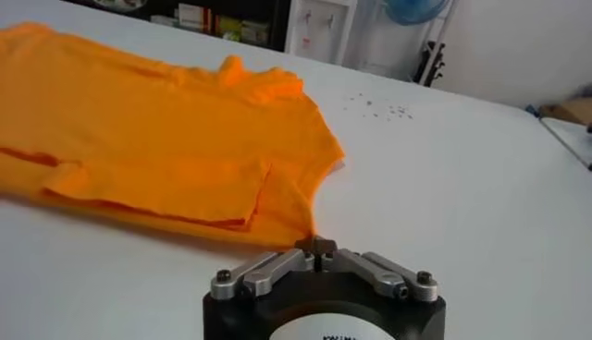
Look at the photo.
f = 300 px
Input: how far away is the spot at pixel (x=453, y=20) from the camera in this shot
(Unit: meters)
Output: 1.684 m
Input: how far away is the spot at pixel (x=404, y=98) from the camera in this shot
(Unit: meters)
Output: 0.555 m
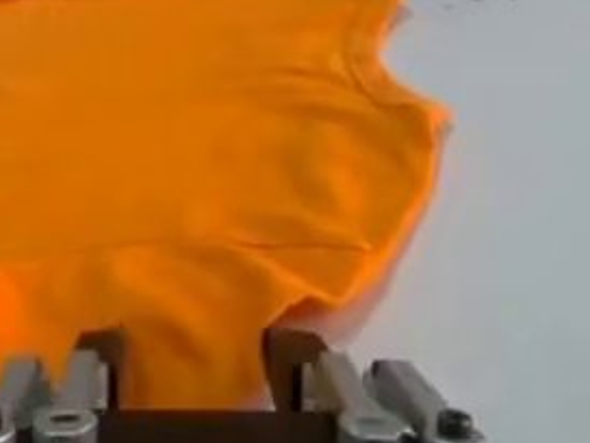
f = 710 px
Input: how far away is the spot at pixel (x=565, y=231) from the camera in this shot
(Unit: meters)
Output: 0.279 m
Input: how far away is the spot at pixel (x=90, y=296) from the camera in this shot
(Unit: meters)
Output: 0.258 m
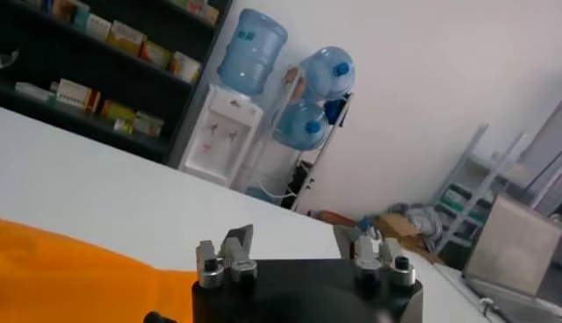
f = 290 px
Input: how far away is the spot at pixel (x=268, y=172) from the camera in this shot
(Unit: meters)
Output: 2.072 m
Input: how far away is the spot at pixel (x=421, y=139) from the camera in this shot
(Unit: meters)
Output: 2.290 m
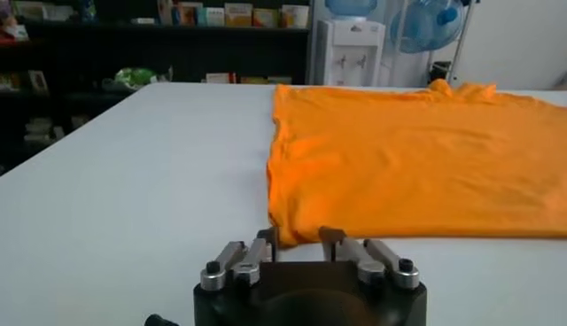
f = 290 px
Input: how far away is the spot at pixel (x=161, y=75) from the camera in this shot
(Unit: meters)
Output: 1.805 m
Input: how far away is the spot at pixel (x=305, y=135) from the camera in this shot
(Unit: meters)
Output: 0.397 m
